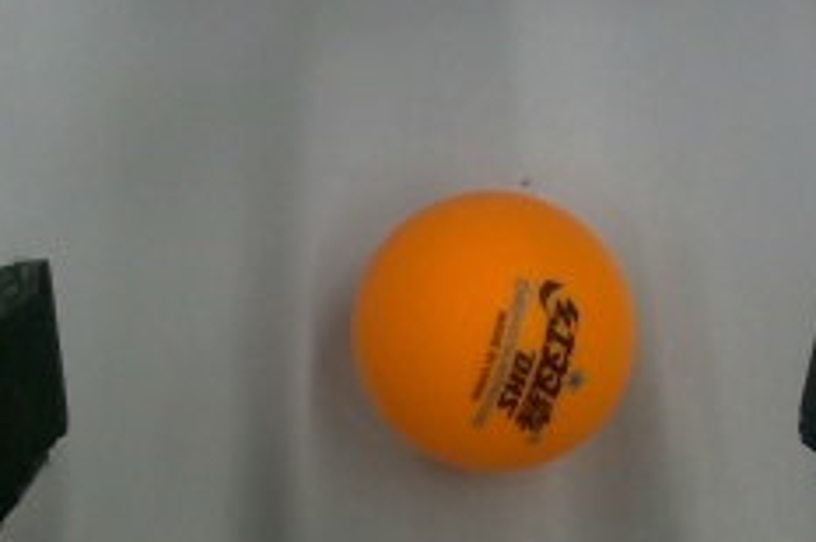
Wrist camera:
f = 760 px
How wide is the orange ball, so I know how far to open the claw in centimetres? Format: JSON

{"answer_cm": 3.7}

